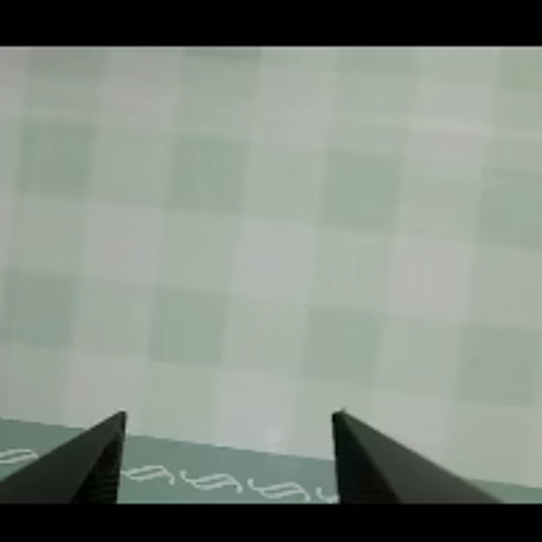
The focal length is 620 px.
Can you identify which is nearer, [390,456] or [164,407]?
[390,456]

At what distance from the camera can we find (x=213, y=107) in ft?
1.07

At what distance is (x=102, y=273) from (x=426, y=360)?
0.17 m

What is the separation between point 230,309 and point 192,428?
0.214 ft

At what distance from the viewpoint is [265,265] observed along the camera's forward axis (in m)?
0.32

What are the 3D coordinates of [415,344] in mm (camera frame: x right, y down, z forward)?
(73, 38, 323)

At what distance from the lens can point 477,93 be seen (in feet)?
1.09

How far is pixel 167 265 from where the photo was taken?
0.32 m

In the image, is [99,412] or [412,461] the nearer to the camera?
[412,461]

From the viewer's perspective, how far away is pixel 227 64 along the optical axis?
1.075 ft

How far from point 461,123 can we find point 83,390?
0.24 metres

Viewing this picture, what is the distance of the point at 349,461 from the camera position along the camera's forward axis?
0.579ft

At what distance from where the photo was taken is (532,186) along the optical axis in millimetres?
329

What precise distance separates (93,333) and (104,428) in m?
0.15

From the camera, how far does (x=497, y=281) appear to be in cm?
32.6

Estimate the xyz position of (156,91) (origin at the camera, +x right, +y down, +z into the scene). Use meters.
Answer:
(-0.059, -0.093, 0.325)

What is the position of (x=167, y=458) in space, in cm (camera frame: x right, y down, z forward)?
(-5.3, 9.7, 31.5)

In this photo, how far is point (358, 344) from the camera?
0.32 meters

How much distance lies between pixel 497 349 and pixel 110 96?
0.774ft

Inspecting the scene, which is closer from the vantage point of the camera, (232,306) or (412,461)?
(412,461)
